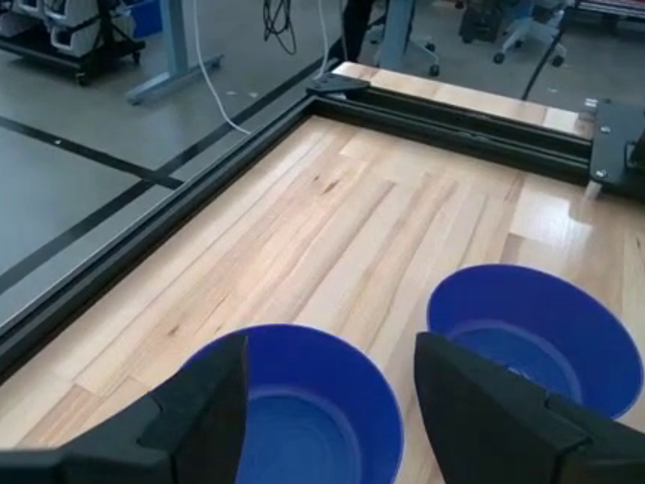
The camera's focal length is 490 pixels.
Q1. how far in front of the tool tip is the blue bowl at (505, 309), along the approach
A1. Approx. 20.9 cm

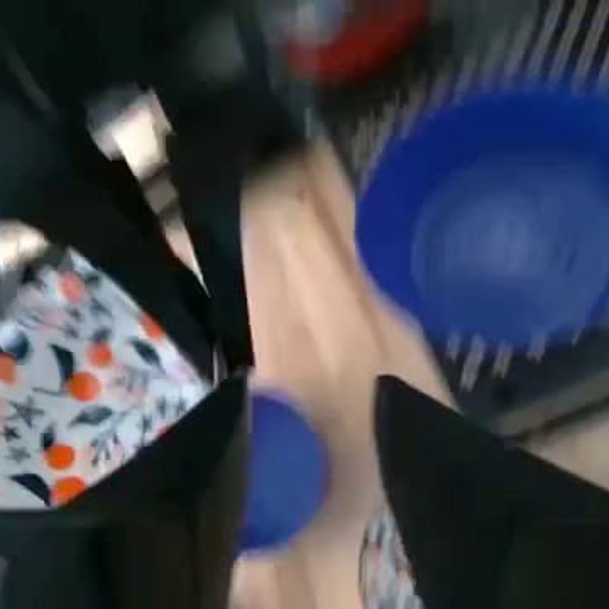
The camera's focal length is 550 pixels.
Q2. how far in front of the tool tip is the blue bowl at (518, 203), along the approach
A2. Approx. 16.4 cm

